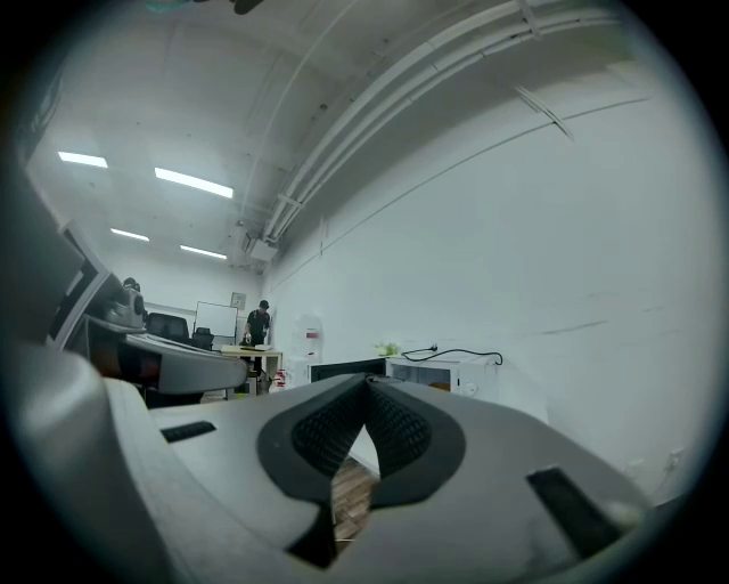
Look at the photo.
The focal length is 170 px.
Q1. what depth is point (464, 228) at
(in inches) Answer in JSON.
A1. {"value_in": 37.4}

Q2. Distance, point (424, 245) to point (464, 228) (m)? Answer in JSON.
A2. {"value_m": 0.295}

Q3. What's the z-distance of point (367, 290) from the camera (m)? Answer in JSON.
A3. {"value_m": 1.534}

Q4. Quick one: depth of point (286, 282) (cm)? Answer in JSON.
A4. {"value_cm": 353.7}

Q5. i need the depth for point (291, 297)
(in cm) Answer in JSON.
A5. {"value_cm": 314.9}

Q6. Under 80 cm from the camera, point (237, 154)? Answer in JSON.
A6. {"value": false}

